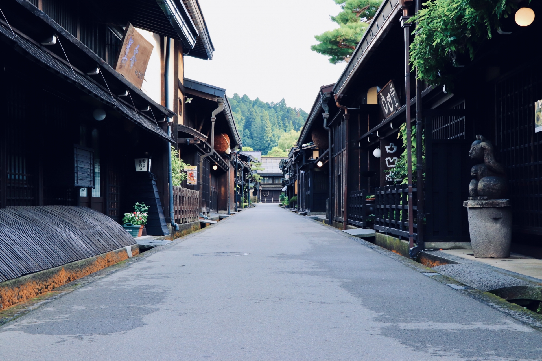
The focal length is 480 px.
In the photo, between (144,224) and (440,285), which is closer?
(440,285)

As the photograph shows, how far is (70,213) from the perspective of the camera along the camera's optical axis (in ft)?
28.3

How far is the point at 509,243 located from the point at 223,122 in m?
21.5

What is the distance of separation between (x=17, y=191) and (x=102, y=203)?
430 centimetres

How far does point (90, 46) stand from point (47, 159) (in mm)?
3245

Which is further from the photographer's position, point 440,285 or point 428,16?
point 428,16

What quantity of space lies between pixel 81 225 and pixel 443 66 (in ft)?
22.5

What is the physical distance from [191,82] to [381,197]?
11603 millimetres

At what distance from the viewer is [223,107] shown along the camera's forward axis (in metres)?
22.2

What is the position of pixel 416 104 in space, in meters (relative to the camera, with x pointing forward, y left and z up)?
(9.41, -2.87, 1.50)

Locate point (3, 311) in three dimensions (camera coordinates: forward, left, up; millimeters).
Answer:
(4867, 2727, -1334)

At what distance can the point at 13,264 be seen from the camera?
543 centimetres

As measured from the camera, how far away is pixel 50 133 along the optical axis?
30.0 ft

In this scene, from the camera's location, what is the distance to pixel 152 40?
15.1 meters

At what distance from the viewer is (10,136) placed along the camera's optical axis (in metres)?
7.88

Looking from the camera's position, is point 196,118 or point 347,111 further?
point 196,118

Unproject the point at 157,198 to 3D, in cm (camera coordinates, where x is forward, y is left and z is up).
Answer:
(1409, 336, -52)

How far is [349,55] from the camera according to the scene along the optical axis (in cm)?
2880

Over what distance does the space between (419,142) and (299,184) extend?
34.1 meters

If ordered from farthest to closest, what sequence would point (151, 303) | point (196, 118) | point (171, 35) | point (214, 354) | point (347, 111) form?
point (196, 118) → point (347, 111) → point (171, 35) → point (151, 303) → point (214, 354)

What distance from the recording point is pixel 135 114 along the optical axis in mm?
10766

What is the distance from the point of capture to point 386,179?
1545cm

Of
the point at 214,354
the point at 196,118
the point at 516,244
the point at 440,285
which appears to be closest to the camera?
the point at 214,354
